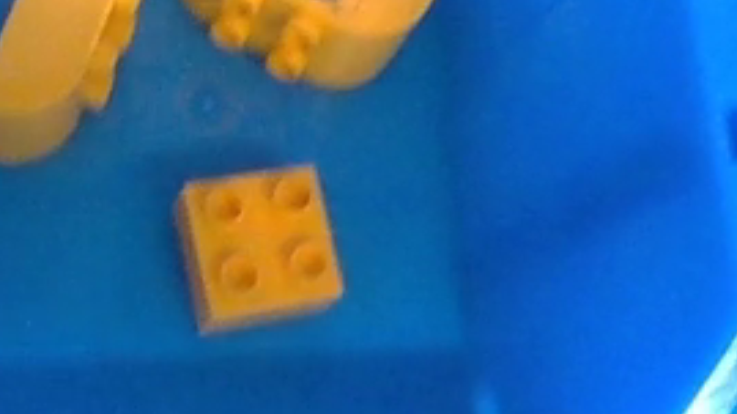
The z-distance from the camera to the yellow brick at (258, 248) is 24.6 cm.
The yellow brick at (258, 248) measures 3.4 cm across.
